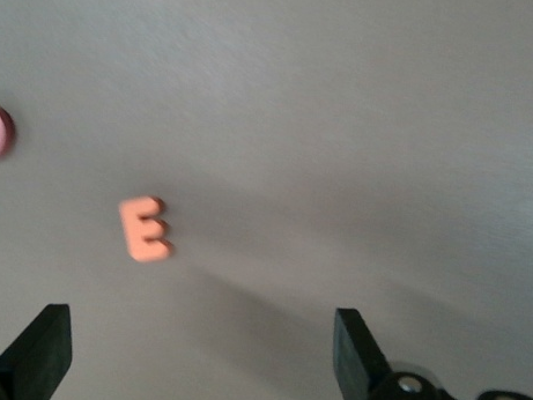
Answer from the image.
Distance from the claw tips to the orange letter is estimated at 3 in.
